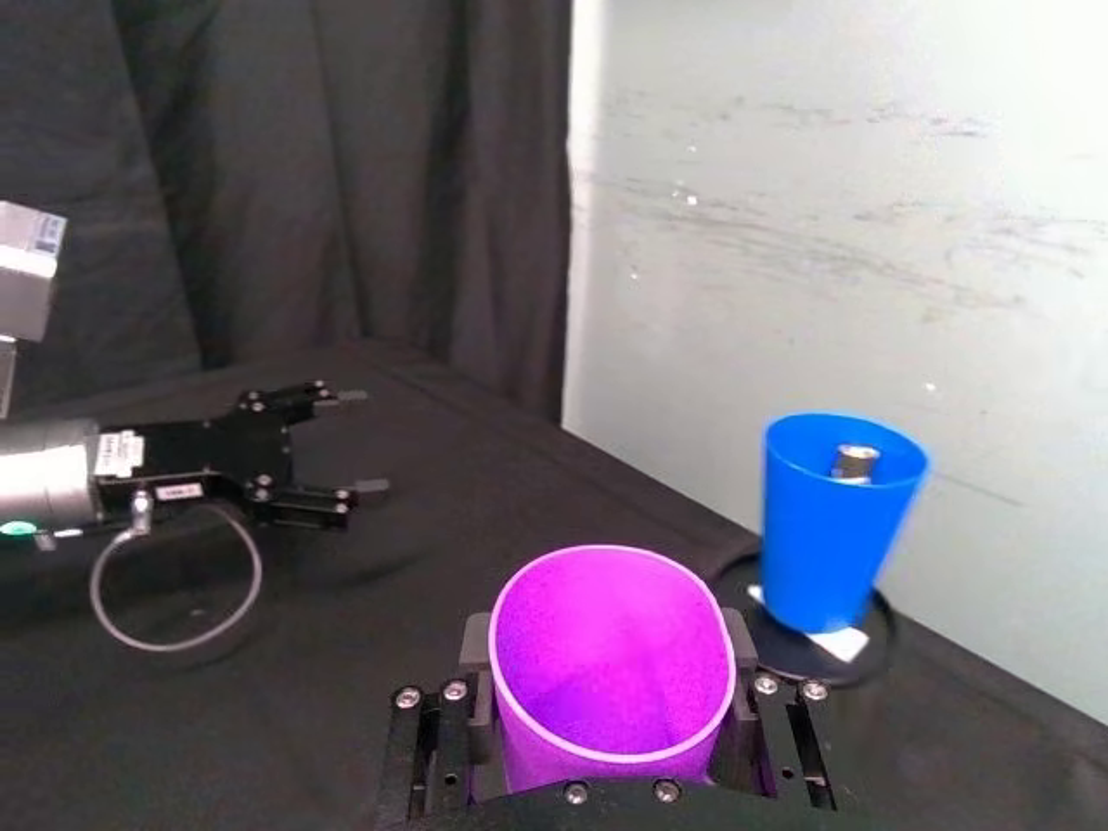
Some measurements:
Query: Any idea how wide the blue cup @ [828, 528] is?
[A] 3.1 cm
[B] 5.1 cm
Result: B
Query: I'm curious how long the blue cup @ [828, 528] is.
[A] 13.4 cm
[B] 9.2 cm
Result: B
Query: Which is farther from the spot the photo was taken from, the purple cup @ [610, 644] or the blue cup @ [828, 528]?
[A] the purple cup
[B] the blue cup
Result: B
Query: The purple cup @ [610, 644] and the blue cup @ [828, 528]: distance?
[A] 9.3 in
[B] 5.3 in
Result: B
